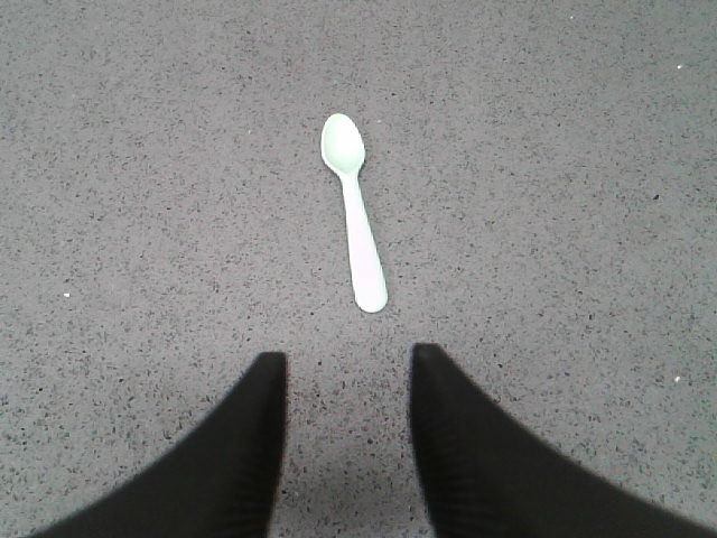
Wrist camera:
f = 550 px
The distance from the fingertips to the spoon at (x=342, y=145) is 31.0 cm.
